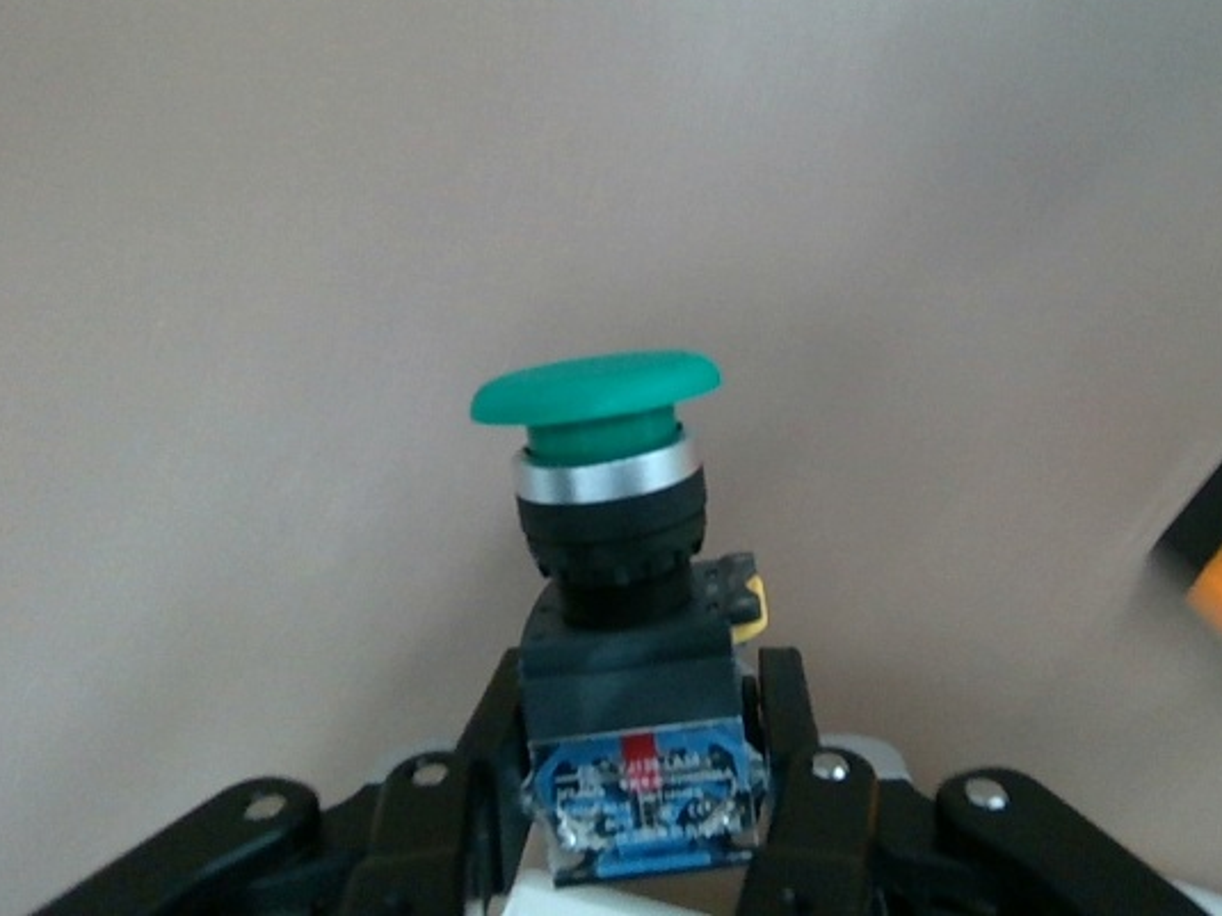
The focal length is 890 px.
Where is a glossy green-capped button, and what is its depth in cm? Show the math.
Location: (595, 407)
Edge pixels: (491, 424), (704, 394)
Span in pixels = sqrt((704 - 491)**2 + (424 - 394)**2) = 215 px
Actual span ~ 3.4 cm
Distance from the camera = focal length * actual span / span in pixels = 890 * 3.4 / 215 = 14.1 cm
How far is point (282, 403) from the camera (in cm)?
33.6
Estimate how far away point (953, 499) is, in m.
0.340
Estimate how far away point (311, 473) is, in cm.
34.2
